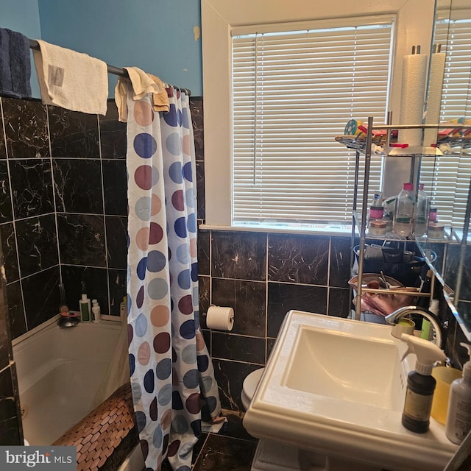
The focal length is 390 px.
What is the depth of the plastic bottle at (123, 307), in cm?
229.5
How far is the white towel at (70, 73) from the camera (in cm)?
130.0
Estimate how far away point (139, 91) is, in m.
1.58
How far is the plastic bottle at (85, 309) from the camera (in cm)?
239.6
